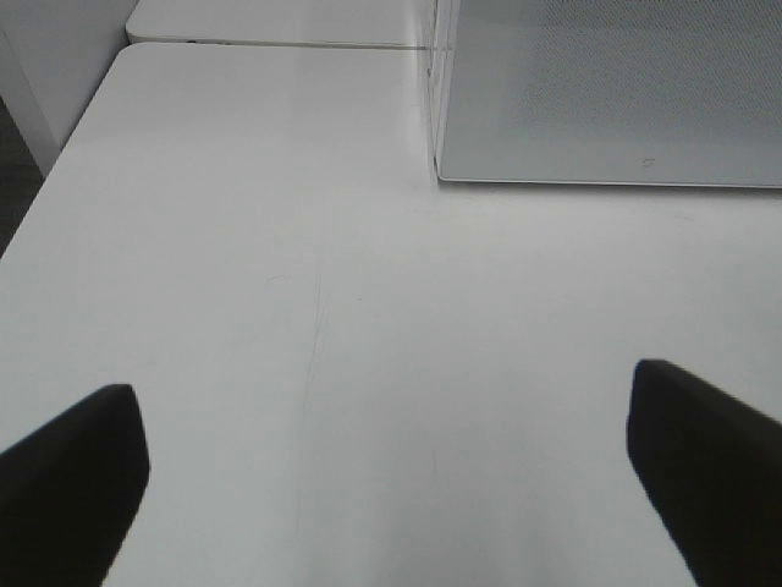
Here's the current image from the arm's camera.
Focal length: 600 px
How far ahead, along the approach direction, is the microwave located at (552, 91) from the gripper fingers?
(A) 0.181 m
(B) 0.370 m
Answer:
(B)
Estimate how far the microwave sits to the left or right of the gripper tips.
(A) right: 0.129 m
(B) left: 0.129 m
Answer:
(A)
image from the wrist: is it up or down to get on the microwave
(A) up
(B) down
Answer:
(A)
